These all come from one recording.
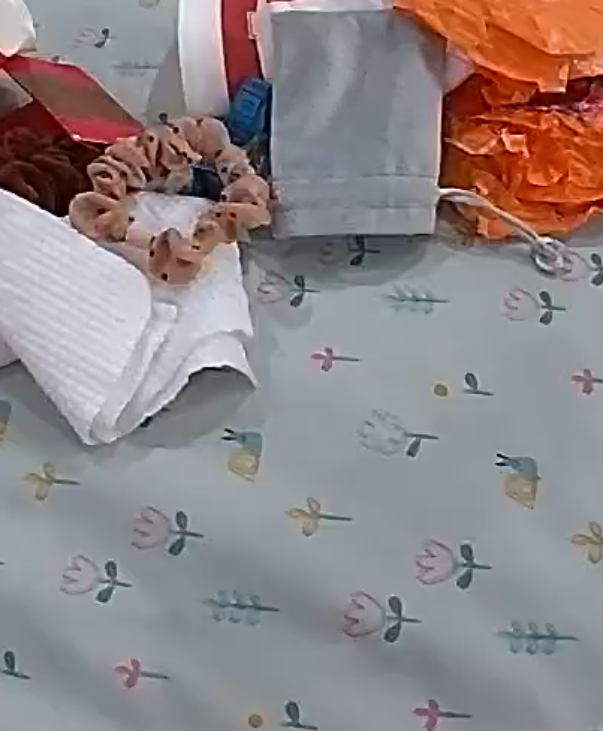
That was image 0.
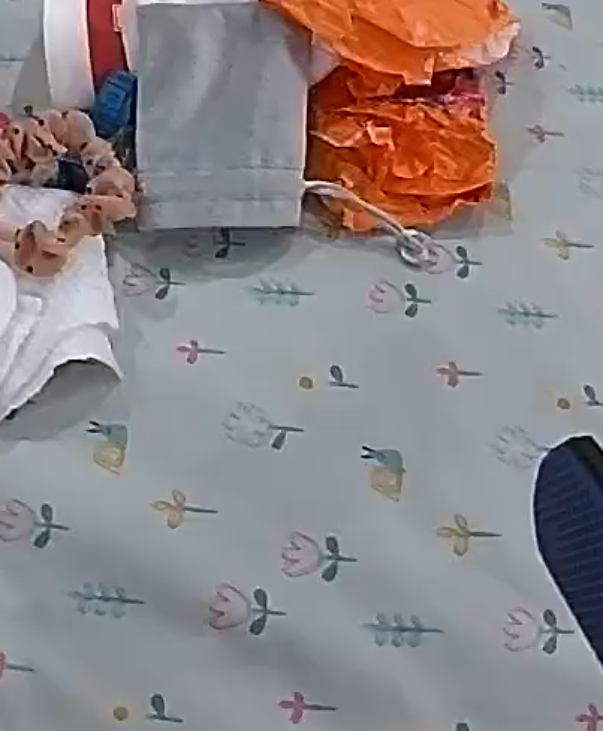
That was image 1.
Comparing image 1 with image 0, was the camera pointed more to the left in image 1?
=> no
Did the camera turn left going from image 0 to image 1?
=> no
